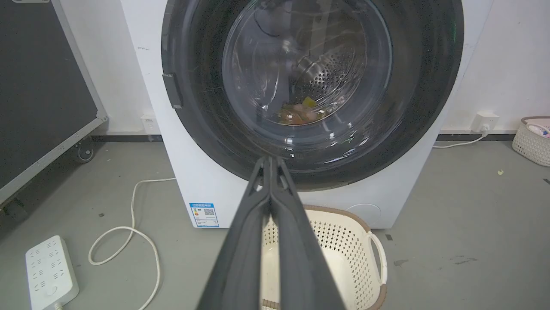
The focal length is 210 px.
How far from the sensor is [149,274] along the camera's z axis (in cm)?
56.9

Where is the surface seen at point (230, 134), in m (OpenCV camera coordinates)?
(-0.089, -0.034, 0.434)

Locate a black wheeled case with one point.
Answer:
[38, 85]

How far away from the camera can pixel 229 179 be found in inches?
21.08

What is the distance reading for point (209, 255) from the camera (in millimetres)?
612

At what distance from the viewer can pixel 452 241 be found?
2.049ft

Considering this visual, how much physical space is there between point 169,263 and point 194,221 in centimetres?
13.1

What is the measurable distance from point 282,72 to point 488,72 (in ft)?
3.550

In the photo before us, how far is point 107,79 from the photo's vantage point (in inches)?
37.85

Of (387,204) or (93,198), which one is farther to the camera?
(93,198)

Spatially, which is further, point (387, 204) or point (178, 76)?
point (387, 204)

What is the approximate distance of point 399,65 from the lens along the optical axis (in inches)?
14.14

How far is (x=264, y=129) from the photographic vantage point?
1.590ft

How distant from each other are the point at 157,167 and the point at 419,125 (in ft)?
3.308

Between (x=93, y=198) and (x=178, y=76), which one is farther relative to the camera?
(x=93, y=198)

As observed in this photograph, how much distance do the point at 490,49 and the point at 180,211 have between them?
143.4 centimetres

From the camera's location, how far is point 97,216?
0.741 metres

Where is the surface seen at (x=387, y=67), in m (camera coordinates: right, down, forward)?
(0.214, -0.155, 0.383)
